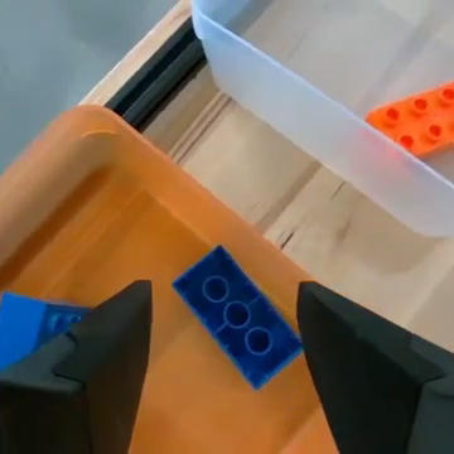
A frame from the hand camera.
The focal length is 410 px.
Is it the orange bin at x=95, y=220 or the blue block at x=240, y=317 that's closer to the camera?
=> The blue block.
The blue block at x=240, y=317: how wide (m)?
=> 0.031 metres.
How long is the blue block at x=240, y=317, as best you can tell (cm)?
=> 6.4 centimetres.
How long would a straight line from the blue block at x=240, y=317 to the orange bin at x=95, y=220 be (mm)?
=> 99 millimetres.
